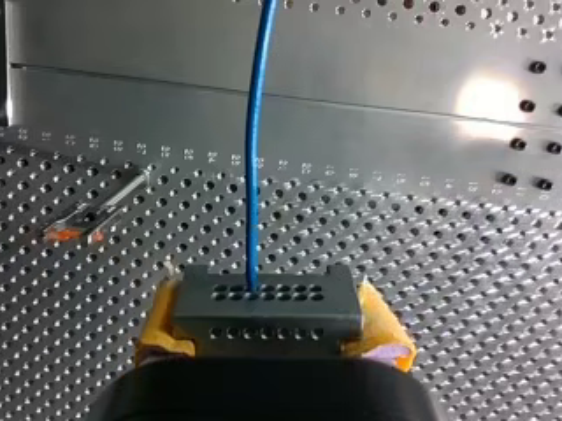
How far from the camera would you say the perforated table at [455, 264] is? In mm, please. 470 mm
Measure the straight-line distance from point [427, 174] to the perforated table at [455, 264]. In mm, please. 86 mm
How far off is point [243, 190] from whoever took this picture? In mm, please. 452 mm
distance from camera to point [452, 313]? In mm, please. 483 mm
